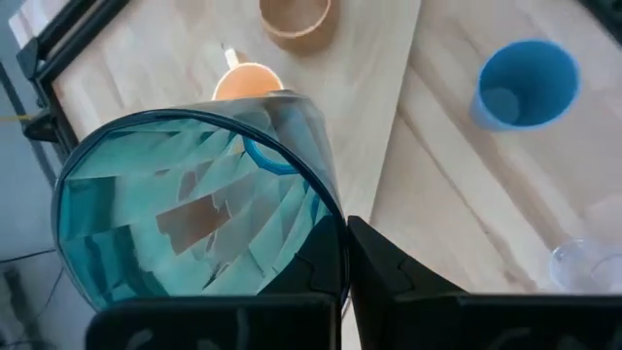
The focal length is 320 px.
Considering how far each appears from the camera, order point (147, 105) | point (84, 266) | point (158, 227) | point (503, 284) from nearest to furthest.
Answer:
point (84, 266), point (158, 227), point (503, 284), point (147, 105)

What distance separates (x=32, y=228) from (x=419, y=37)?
228.6cm

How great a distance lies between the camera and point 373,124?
0.38m

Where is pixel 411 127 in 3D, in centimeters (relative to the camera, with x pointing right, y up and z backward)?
(12.8, 6.5, -41.0)

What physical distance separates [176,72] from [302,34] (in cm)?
28.5

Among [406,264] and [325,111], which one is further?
[325,111]

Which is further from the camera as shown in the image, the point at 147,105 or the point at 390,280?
the point at 147,105

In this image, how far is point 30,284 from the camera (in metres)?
1.78

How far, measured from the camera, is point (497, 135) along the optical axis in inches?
14.97

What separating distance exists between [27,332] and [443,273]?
2.38 m

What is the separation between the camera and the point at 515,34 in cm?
37.7

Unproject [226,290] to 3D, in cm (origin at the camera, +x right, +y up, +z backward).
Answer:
(-4.0, -5.2, -14.5)

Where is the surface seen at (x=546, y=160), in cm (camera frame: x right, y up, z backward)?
(27.2, 2.0, -36.4)

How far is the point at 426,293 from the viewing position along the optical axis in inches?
2.26

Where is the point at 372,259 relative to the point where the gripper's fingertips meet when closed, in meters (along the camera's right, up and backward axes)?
(0.004, 0.000, 0.036)

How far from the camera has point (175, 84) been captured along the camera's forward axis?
521 mm

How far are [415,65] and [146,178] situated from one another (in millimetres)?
372

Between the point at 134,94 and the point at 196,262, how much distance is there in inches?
20.00

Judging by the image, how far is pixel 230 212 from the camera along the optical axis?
16.6cm

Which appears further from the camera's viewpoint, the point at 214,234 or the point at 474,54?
the point at 474,54

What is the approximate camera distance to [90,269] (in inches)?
4.55

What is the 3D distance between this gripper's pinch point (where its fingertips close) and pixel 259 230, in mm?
68

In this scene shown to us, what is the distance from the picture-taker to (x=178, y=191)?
15.2 centimetres

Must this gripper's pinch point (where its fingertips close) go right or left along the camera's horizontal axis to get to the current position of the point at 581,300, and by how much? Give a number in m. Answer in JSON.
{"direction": "right", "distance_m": 0.020}

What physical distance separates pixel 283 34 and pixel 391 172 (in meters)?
0.21

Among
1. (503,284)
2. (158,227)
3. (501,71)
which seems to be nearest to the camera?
(158,227)

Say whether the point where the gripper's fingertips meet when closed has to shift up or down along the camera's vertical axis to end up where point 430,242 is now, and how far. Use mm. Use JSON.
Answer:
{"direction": "down", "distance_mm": 63}
